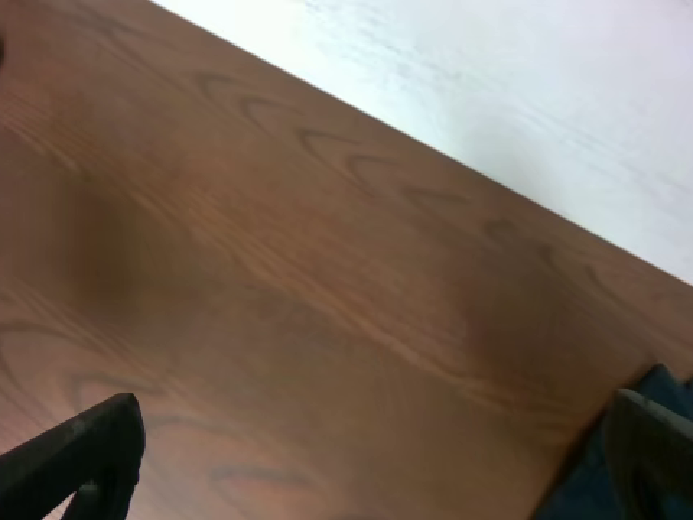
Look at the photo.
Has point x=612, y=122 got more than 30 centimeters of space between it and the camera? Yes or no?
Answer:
yes
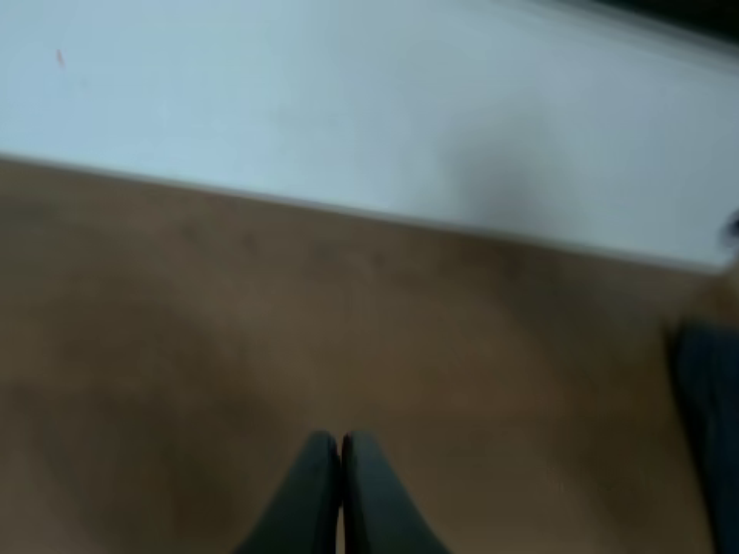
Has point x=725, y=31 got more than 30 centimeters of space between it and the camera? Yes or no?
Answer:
yes
